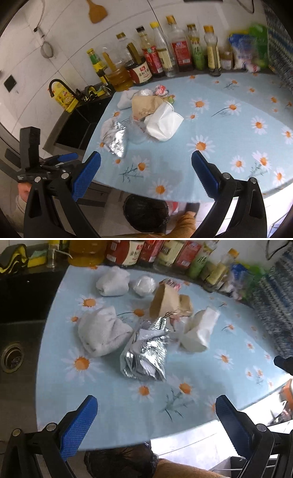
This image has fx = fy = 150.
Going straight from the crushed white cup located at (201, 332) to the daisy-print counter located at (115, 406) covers 7.4 in.
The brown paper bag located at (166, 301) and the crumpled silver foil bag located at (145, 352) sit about 4.5 in from each other.
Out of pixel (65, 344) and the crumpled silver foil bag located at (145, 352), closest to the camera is the crumpled silver foil bag located at (145, 352).
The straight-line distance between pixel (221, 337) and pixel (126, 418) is 12.6 in.
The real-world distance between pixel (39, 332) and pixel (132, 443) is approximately 17.7 in.
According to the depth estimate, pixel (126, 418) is 7.6 in from the camera.
